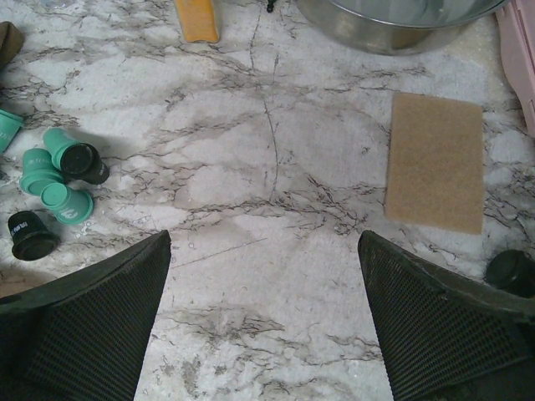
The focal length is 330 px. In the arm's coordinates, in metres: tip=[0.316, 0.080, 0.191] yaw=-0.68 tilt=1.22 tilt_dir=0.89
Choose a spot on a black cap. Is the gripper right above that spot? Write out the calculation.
Black cap: pixel (82, 163)
Going straight down, the gripper lands at: (262, 282)
Offset right in the picture ≈ -0.167 m
Offset up in the picture ≈ 0.102 m
Picture right, in the arm's axes = (cos(yaw), sin(yaw)) = (cos(-0.68), sin(-0.68)) = (0.778, -0.629)
Picture up, in the arm's axes = (-sin(yaw), cos(yaw)) = (0.629, 0.778)
Move = offset right × picture right + offset up × picture up = -0.167 × (0.778, -0.629) + 0.102 × (0.629, 0.778) = (-0.066, 0.184) m
Target = tip + move = (0.316, 0.080) + (-0.066, 0.184) = (0.250, 0.264) m
Distance to move = √((-0.066)² + 0.184²) = 0.195 m
Lined up (within 0.02 m)? 0.195 ≥ 0.02, so no
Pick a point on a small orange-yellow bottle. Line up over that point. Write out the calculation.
Small orange-yellow bottle: pixel (197, 17)
Going straight down, the gripper lands at: (262, 282)
Offset right in the picture ≈ -0.072 m
Offset up in the picture ≈ 0.275 m
Picture right, in the arm's axes = (cos(yaw), sin(yaw)) = (cos(-0.68), sin(-0.68)) = (0.778, -0.629)
Picture up, in the arm's axes = (-sin(yaw), cos(yaw)) = (0.629, 0.778)
Move = offset right × picture right + offset up × picture up = -0.072 × (0.778, -0.629) + 0.275 × (0.629, 0.778) = (0.117, 0.259) m
Target = tip + move = (0.316, 0.080) + (0.117, 0.259) = (0.433, 0.339) m
Distance to move = √(0.117² + 0.259²) = 0.284 m
Already lined up (within 0.02 m)? 0.284 ≥ 0.02, so no
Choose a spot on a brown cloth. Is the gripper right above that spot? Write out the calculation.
Brown cloth: pixel (435, 188)
Going straight down, the gripper lands at: (262, 282)
Offset right in the picture ≈ 0.179 m
Offset up in the picture ≈ 0.093 m
Picture right, in the arm's axes = (cos(yaw), sin(yaw)) = (cos(-0.68), sin(-0.68)) = (0.778, -0.629)
Picture up, in the arm's axes = (-sin(yaw), cos(yaw)) = (0.629, 0.778)
Move = offset right × picture right + offset up × picture up = 0.179 × (0.778, -0.629) + 0.093 × (0.629, 0.778) = (0.198, -0.040) m
Target = tip + move = (0.316, 0.080) + (0.198, -0.040) = (0.514, 0.040) m
Distance to move = √(0.198² + (-0.040)²) = 0.202 m
Lined up (within 0.02 m)? 0.202 ≥ 0.02, so no
